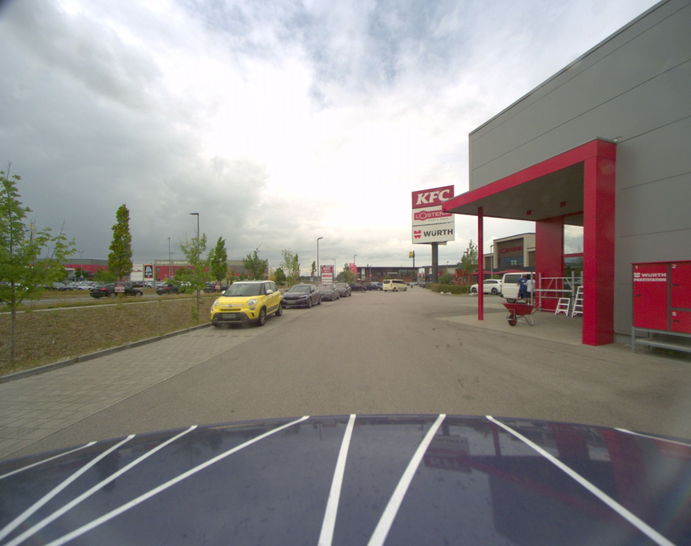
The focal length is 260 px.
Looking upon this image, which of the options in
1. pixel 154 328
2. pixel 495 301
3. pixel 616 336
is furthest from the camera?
pixel 495 301

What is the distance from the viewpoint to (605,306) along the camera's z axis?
539cm

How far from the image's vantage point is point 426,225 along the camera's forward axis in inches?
2038

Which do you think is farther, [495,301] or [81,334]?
[495,301]

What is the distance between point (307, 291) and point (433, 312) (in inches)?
310

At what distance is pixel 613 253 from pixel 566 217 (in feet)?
19.7

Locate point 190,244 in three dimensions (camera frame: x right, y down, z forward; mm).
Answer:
(-8850, -1617, 15597)

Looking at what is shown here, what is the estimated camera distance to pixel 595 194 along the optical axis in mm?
5313

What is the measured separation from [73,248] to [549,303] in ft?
58.5

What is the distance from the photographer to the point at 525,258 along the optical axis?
4380 cm

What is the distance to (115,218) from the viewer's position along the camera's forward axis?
2034cm

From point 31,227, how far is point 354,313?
452 inches

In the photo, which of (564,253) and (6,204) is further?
(564,253)

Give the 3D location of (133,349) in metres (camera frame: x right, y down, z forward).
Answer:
(-5.31, 1.93, 6.76)

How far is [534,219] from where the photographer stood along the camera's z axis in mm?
10519

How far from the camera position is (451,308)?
1478cm

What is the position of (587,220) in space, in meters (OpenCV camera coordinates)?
(5.07, -1.09, 5.41)

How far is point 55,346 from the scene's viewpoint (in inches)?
419

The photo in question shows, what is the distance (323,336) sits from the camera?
26.1ft

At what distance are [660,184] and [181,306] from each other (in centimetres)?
2306

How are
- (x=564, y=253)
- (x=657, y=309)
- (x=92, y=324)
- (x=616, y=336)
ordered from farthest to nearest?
(x=92, y=324), (x=564, y=253), (x=616, y=336), (x=657, y=309)

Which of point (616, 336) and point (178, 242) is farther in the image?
point (178, 242)

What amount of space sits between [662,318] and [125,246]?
27.1m
